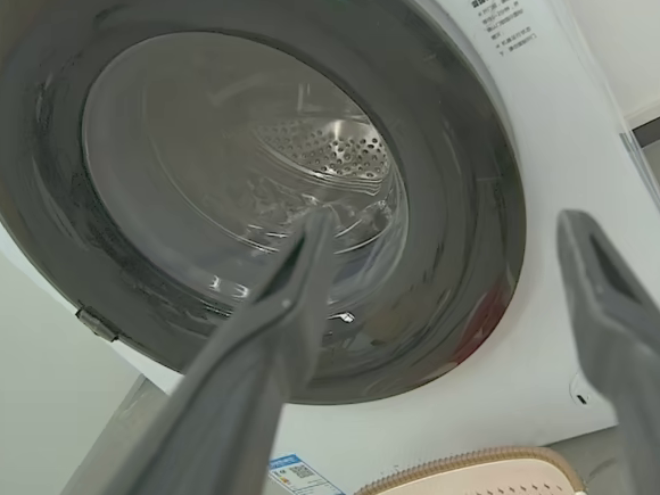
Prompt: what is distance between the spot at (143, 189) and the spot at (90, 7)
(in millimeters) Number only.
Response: 208

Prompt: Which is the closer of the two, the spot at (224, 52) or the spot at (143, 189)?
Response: spot at (224, 52)

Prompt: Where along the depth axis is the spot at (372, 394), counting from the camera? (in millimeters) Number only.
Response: 598

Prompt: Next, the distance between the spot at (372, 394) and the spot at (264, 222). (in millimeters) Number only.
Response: 212

